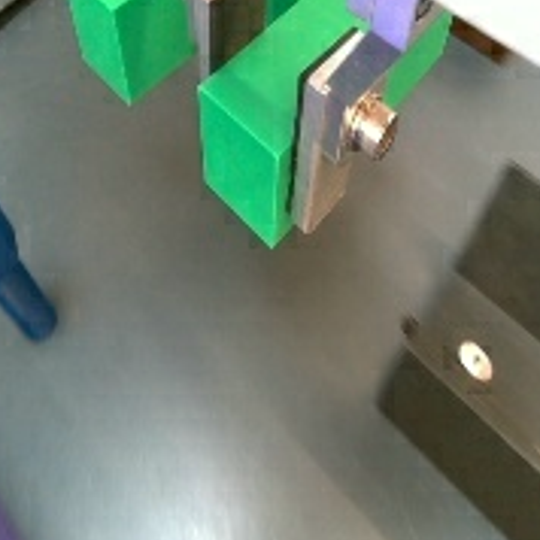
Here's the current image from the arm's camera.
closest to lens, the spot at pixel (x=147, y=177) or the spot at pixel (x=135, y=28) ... spot at pixel (x=135, y=28)
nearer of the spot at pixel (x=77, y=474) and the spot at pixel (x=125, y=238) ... spot at pixel (x=77, y=474)
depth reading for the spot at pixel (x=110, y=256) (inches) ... 8.6
